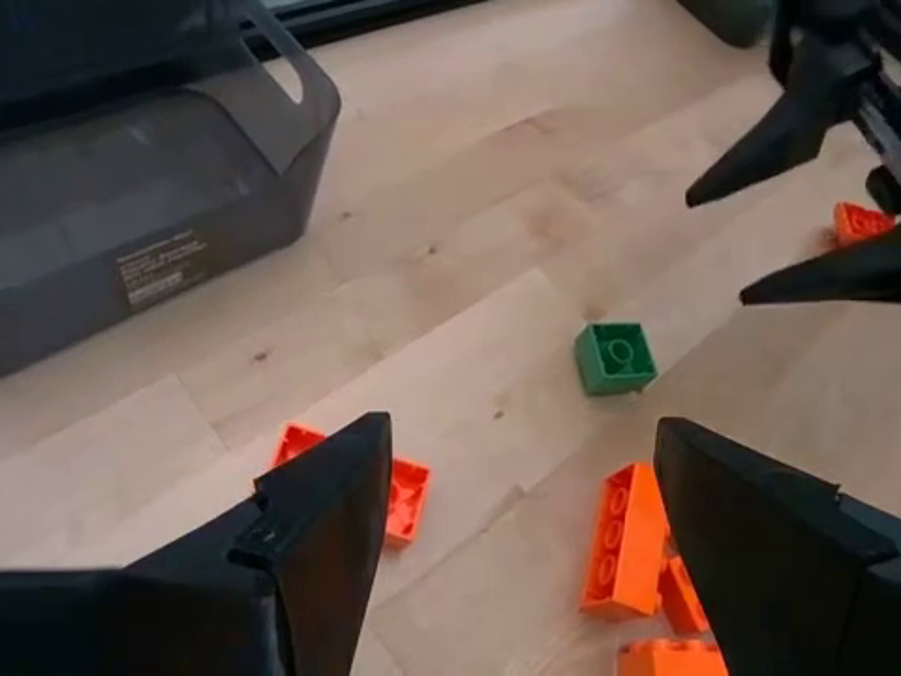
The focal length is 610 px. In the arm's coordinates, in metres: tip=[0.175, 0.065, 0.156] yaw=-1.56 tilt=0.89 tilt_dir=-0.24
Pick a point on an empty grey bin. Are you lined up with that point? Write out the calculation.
Empty grey bin: pixel (85, 207)
Spot straight below the gripper: (370, 581)
Gap right in the picture ≈ -0.157 m
Gap up in the picture ≈ 0.171 m
Picture right, in the arm's axes = (cos(yaw), sin(yaw)) = (cos(-1.56), sin(-1.56)) = (0.011, -1.000)
Picture up, in the arm's axes = (-sin(yaw), cos(yaw)) = (1.000, 0.011)
Move = gap right × picture right + gap up × picture up = -0.157 × (0.011, -1.000) + 0.171 × (1.000, 0.011) = (0.169, 0.159) m
Goal = tip + move = (0.175, 0.065) + (0.169, 0.159) = (0.344, 0.224) m
Length of the move = √(0.169² + 0.159²) = 0.232 m
Lined up (within 0.02 m)? 0.232 ≥ 0.02, so no
